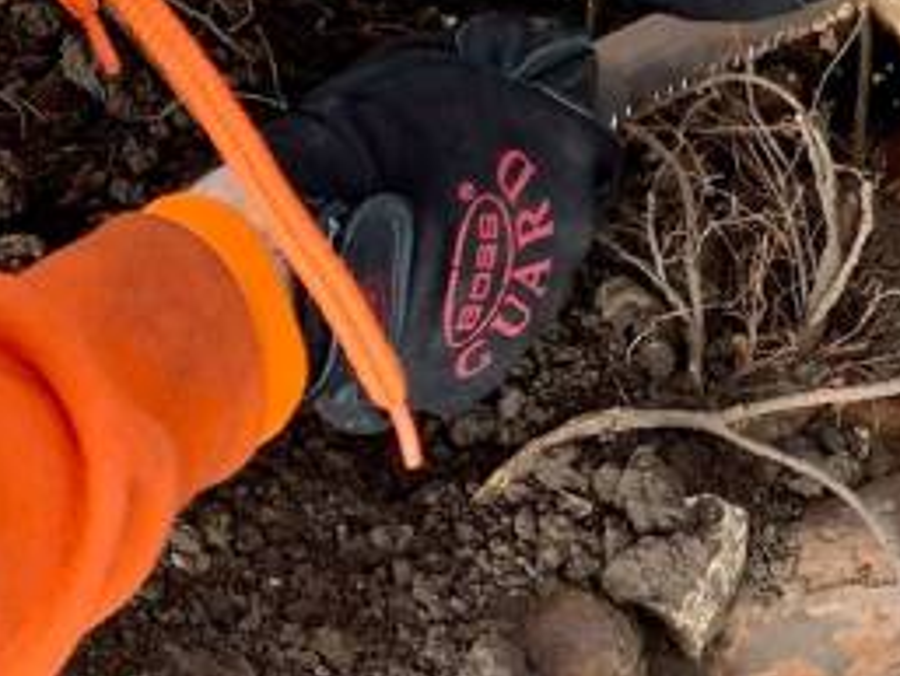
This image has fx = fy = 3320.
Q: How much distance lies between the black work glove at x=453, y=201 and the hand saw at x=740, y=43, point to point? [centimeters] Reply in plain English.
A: Somewhere around 15.7 centimeters.
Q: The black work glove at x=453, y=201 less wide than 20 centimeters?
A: yes
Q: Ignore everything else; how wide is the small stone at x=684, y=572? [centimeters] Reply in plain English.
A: It measures about 3.6 centimeters.
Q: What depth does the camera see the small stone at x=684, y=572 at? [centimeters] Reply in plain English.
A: 112.2 centimeters or so.
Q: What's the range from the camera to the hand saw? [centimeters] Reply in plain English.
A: Approximately 116.7 centimeters.
